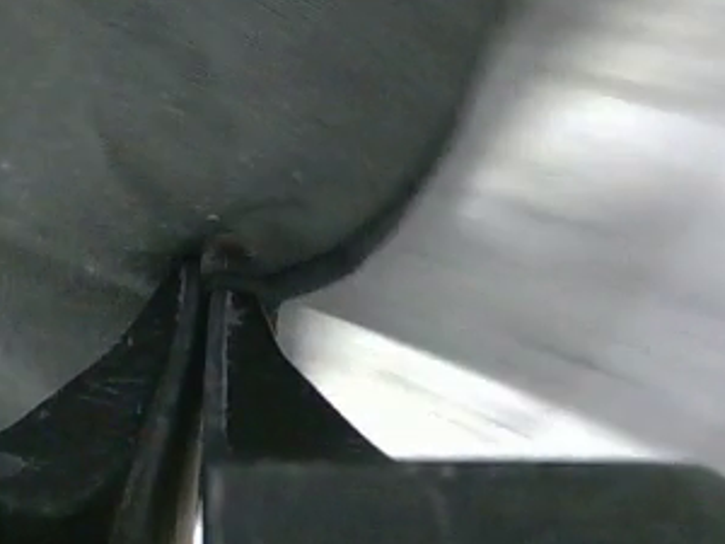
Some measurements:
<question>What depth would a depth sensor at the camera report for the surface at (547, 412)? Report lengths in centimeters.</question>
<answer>14.0</answer>
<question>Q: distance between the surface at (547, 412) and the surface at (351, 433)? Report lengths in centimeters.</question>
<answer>6.0</answer>
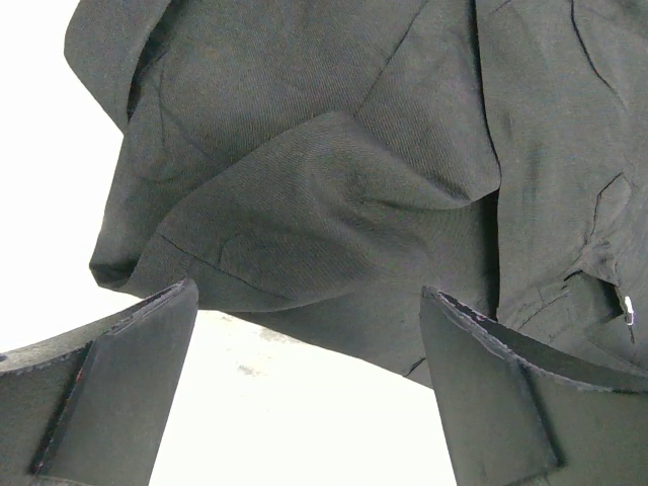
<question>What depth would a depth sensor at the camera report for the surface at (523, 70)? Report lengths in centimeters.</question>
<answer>23.9</answer>
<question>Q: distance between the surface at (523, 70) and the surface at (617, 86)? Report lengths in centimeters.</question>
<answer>7.8</answer>
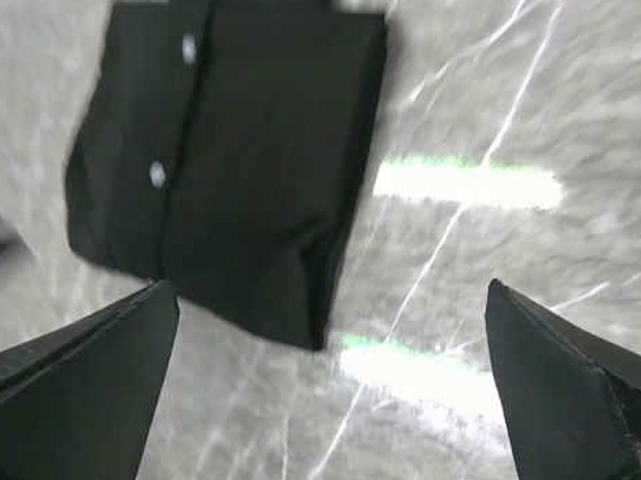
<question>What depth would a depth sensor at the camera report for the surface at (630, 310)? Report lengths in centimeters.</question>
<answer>24.7</answer>
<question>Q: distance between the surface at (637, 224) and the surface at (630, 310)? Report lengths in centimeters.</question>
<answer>4.1</answer>
